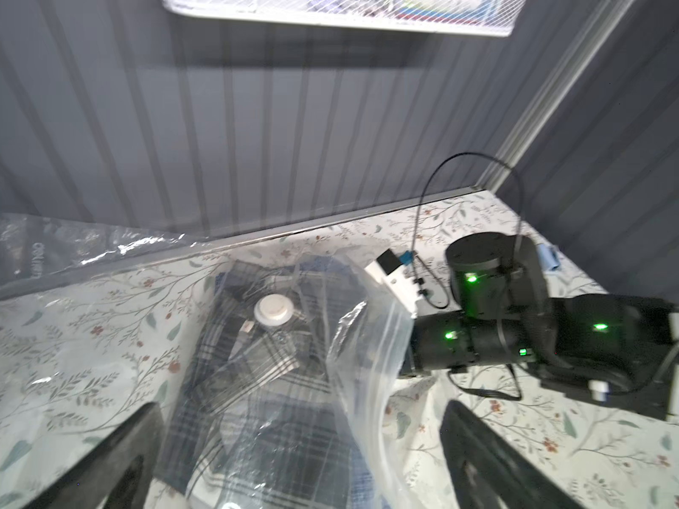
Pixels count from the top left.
<question>which of the plaid shirt at [279, 467] and the white valve cap at [273, 308] does the camera see from farther away</question>
<answer>The white valve cap, by depth.</answer>
<question>How far does the white valve cap at [273, 308] sit from the plaid shirt at [279, 467]?</question>
<answer>Straight line: 7 inches.</answer>
<question>To grasp the white valve cap at [273, 308], what opening width is needed?</question>
<answer>Best guess: 2 inches.</answer>
